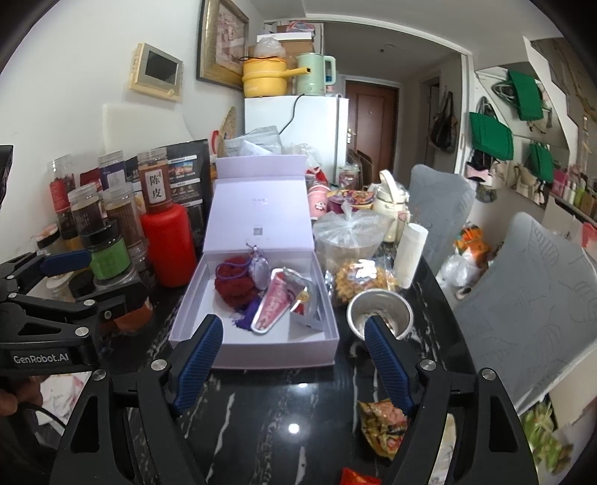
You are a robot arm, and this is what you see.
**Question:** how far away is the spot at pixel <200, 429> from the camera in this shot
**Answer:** around 0.199 meters

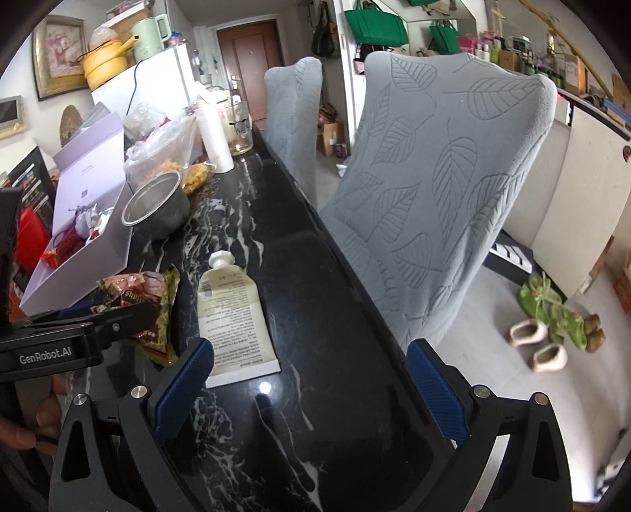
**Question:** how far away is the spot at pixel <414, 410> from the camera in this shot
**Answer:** around 0.114 meters

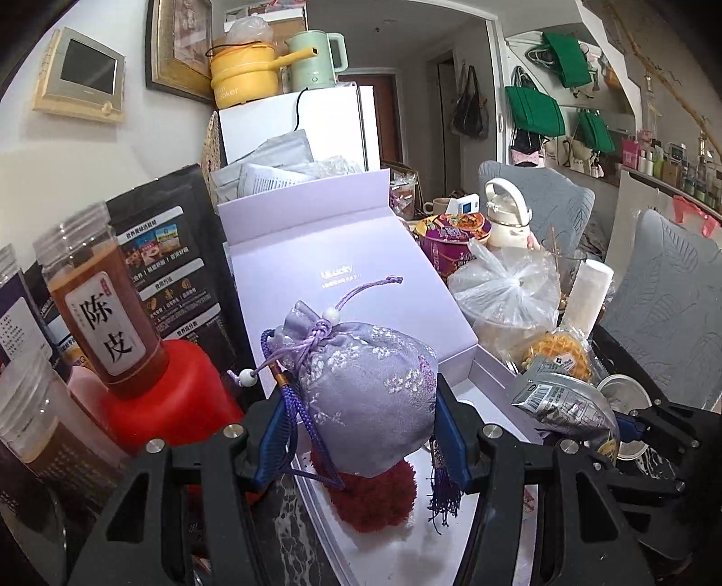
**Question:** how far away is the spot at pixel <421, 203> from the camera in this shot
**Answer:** around 0.760 meters

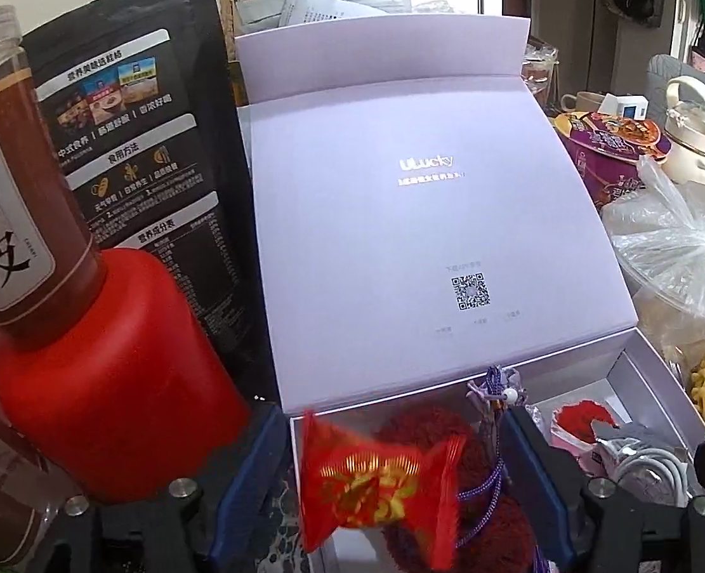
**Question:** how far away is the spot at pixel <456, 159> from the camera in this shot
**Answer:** around 0.238 meters

